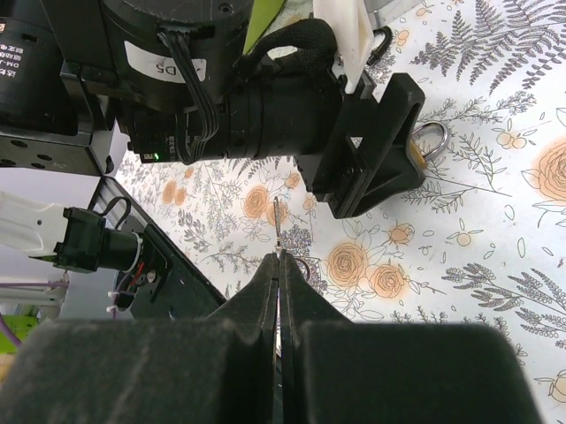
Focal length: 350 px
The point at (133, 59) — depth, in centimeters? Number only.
13

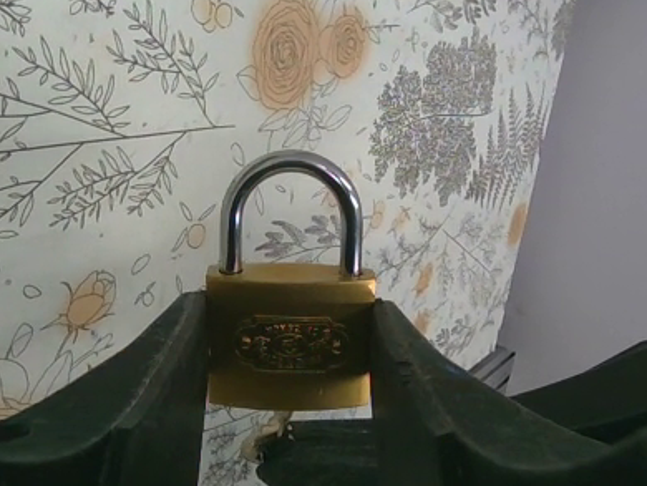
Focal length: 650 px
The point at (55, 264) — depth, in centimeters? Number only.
18

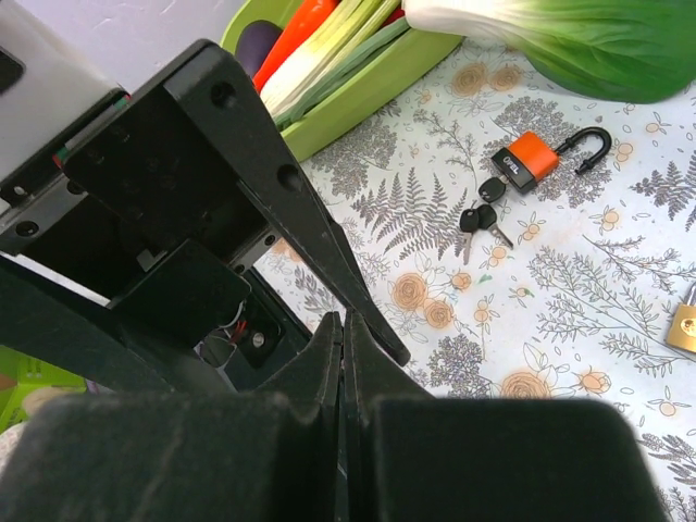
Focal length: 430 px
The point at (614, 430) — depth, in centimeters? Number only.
3

